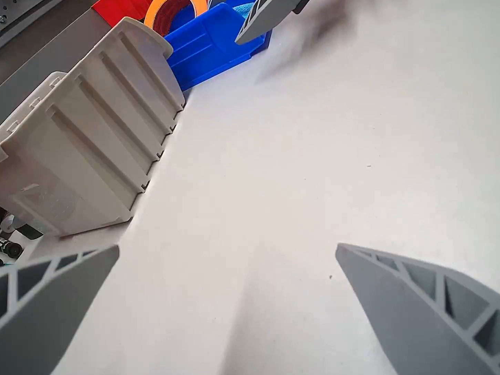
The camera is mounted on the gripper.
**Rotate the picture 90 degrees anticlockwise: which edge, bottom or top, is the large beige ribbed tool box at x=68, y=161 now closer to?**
Bottom

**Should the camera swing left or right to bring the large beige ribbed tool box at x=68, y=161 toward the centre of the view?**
Left

